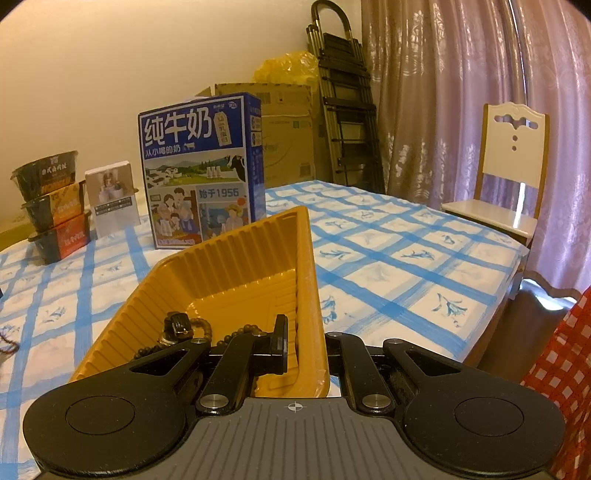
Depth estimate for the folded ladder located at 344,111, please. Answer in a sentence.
The folded ladder located at 344,111 appears at a camera distance of 151.7 cm.
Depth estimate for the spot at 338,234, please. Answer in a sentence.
The spot at 338,234 appears at a camera distance of 55.2 cm.
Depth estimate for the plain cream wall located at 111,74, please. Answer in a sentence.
The plain cream wall located at 111,74 appears at a camera distance of 84.8 cm.
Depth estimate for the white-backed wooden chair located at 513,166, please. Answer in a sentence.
The white-backed wooden chair located at 513,166 appears at a camera distance of 95.5 cm.
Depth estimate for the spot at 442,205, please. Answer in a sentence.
The spot at 442,205 appears at a camera distance of 98.6 cm.
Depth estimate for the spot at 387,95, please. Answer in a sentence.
The spot at 387,95 appears at a camera distance of 152.2 cm.
